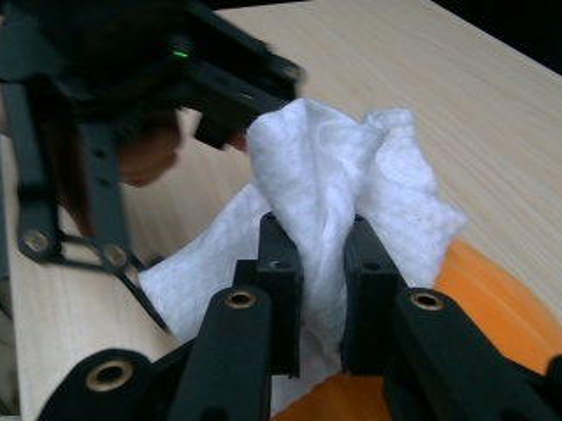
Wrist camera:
- Pixel (503, 193) is it farther from camera than pixel (294, 346)?
= Yes
- What's the distance between pixel (294, 346) and the white wipe seen at (329, 211)? I need it in cm. A rough figure will do. Just the number.
= 3
- How far is pixel (23, 76) located from pixel (355, 241)? I need it in cm. A rough figure will do. Just the number.
= 12
